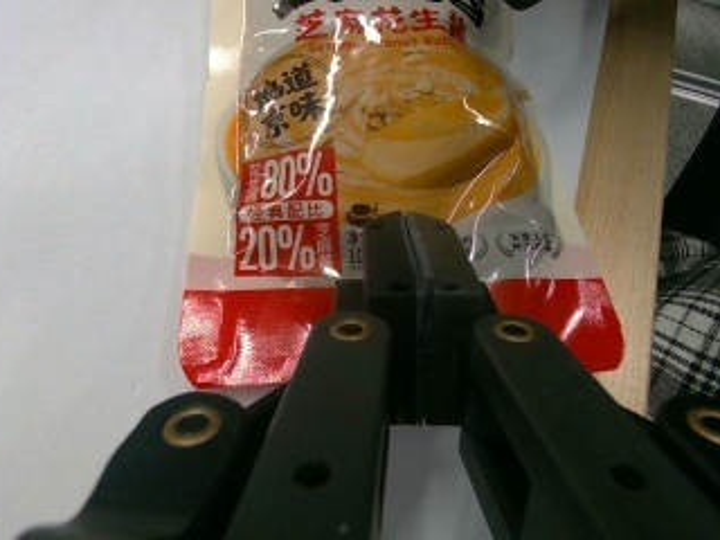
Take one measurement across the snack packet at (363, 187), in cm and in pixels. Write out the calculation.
True size ≈ 8.0 cm
Endpoints: (199, 194), (556, 180)
Size in pixels = √((556 − 199)² + (194 − 180)²) = 357 px
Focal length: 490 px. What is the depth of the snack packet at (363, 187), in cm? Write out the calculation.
Depth = focal length × true size / size in pixels = 490 × 8.0 / 357 = 11.0 cm
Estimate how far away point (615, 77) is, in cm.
17.1
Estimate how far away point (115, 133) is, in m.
0.131
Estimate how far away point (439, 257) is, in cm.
8.9
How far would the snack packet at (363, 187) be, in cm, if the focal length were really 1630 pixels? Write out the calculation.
Depth = focal length × true size / size in pixels = 1630 × 8.0 / 357 = 36.5 cm
